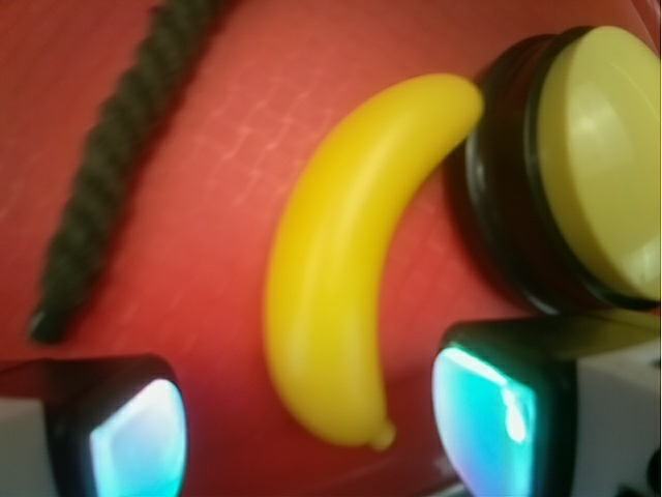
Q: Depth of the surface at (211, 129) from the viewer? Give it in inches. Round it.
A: 3 inches
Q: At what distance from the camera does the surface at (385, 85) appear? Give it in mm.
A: 96 millimetres
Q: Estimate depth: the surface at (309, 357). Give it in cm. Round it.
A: 7 centimetres
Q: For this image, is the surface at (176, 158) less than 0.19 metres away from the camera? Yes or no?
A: Yes
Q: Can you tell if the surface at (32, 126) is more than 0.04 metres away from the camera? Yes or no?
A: Yes
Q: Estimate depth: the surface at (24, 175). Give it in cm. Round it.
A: 8 centimetres
